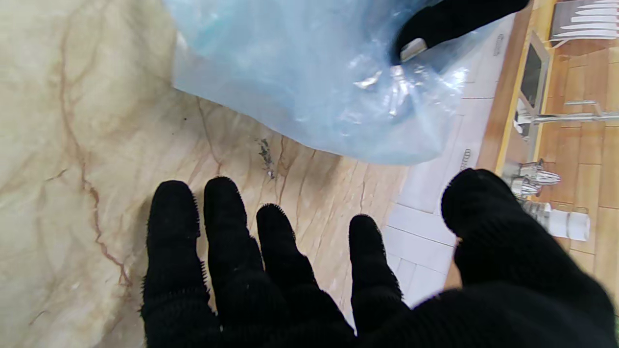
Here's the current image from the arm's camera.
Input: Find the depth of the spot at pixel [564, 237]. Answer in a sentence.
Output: The depth is 38.3 centimetres.
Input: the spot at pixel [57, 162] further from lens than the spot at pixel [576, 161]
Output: no
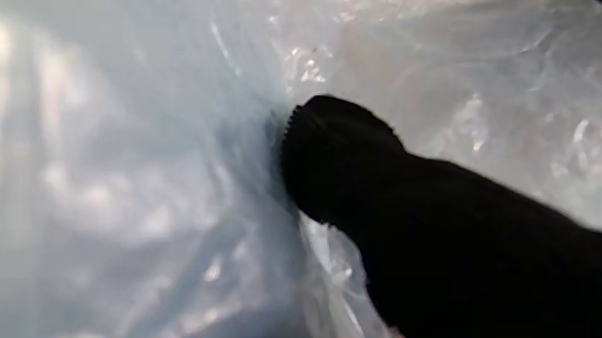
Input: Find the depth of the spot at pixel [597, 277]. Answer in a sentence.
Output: The depth is 5.8 centimetres.
